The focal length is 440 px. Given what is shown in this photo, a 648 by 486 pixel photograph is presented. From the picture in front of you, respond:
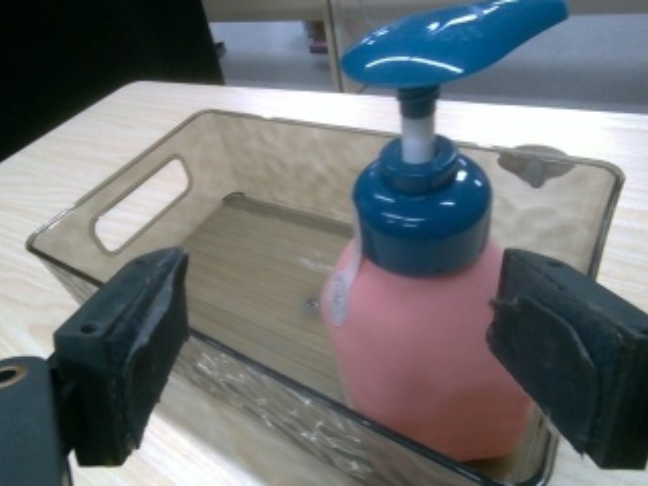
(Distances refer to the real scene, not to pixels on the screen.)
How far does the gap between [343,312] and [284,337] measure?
122mm

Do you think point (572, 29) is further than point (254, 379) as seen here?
Yes

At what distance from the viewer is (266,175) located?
0.33 m

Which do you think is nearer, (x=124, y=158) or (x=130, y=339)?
(x=130, y=339)

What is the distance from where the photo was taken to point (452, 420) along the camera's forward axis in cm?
14.3

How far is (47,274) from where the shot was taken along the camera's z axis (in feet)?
1.08

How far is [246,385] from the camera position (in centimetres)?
17.9

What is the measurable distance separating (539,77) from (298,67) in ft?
3.55

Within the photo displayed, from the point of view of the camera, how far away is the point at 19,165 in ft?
1.57

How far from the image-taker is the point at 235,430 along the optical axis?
0.716 ft

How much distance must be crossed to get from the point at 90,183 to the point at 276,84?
1824mm

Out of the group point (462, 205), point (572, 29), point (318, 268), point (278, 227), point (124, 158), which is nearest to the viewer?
point (462, 205)

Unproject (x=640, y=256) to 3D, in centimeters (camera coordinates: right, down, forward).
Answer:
(17.9, 0.7, 25.8)

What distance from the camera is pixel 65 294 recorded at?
0.31 meters

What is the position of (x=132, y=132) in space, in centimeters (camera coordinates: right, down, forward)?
(-21.9, -12.6, 49.0)

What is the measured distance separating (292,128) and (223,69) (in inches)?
90.49

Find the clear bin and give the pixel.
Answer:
(134, 187)

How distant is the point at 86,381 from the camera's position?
0.06m
